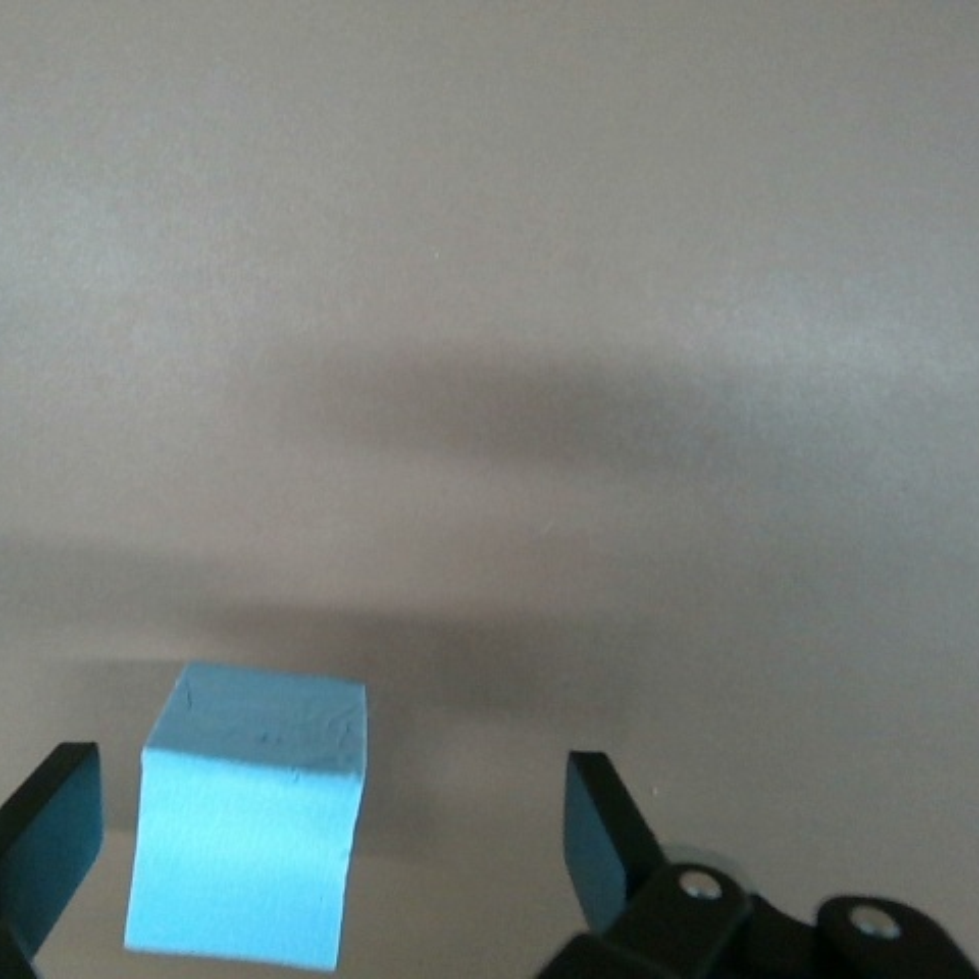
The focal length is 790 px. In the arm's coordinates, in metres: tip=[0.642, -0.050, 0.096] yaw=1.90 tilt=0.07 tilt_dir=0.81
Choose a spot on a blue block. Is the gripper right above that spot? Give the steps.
Blue block: pixel (251, 755)
Spot straight below the gripper: (342, 644)
Gap right in the image: about -0.024 m
Gap up in the image: about -0.011 m
Image right, in the arm's axes = (cos(yaw), sin(yaw)) = (cos(1.90), sin(1.90)) = (-0.323, 0.946)
Image up, in the arm's axes = (-sin(yaw), cos(yaw)) = (-0.946, -0.323)
Move = gap right * image right + gap up * image up = -0.024 * (-0.323, 0.946) + (-0.011) * (-0.946, -0.323) = (0.018, -0.019) m
Target = tip + move = (0.642, -0.050) + (0.018, -0.019) = (0.660, -0.069) m
Length of the move = sqrt(0.018^2 + (-0.019)^2) = 0.026 m
Lined up (within 0.02 m)? 0.026 >= 0.02, so no
